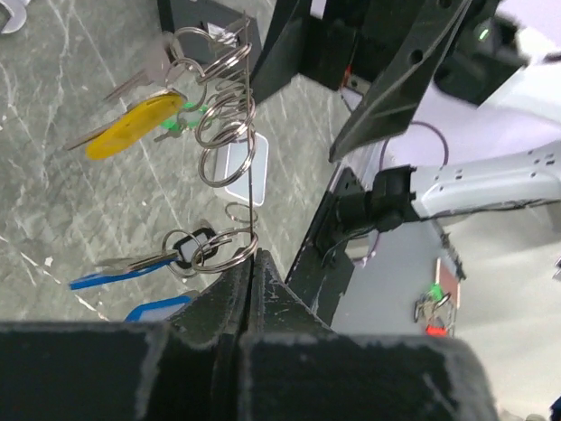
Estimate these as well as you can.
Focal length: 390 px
Question: Report the depth value at point x=387, y=213. Tell me briefly.
Answer: It's about 59.2 centimetres away.

Question: point x=257, y=277 vs point x=325, y=273, which is further away
Tell me briefly.
Answer: Point x=325, y=273 sits farther back.

Question: Quick one: point x=214, y=19 nearer the lens than point x=356, y=84?
Answer: No

Question: whether point x=429, y=355 is farther from the viewer than point x=20, y=300
Answer: No

